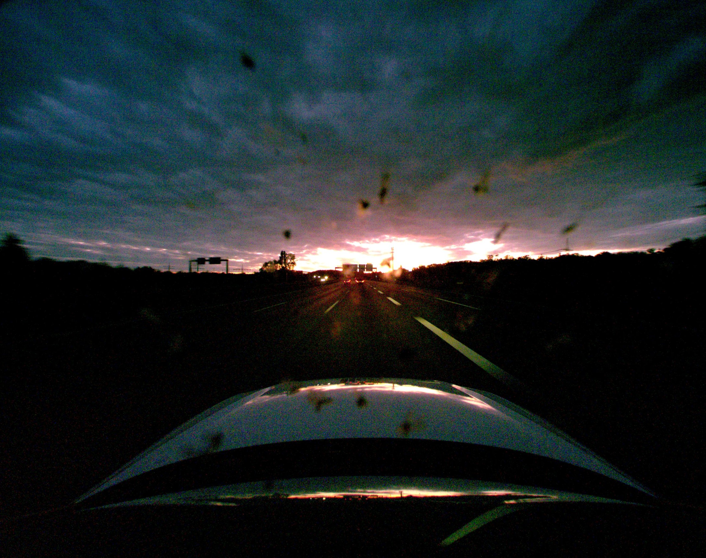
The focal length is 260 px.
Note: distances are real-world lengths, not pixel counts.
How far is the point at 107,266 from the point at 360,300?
65.6m

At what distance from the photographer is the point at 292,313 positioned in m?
12.1

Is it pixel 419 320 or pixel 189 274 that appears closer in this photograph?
pixel 419 320

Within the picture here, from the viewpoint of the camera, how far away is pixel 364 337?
6673 mm

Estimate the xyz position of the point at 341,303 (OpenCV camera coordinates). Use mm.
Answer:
(-968, 1587, 15987)

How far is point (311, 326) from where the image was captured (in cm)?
854

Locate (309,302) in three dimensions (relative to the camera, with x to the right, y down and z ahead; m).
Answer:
(-3.30, 1.66, 17.96)

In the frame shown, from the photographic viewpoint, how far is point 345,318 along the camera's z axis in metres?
10.0

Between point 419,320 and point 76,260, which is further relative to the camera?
point 76,260

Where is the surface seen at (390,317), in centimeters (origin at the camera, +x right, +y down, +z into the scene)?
(128, 153, 1024)

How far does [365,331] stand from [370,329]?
0.28 m

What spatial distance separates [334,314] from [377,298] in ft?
29.0

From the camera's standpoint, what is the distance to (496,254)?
6994cm

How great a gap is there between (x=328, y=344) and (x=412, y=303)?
32.5 ft

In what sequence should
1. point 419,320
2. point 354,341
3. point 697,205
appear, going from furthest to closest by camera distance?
point 697,205, point 419,320, point 354,341

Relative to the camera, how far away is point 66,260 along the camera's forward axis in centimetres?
5055

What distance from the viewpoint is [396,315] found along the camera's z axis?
10.4 meters

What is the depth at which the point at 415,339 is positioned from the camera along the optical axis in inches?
253

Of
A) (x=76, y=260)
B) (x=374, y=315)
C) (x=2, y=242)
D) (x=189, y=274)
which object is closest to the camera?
(x=374, y=315)

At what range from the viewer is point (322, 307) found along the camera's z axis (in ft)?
46.8

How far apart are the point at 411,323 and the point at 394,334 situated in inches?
67.5

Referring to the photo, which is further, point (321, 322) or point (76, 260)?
point (76, 260)

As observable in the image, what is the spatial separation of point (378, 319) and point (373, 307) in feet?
14.0
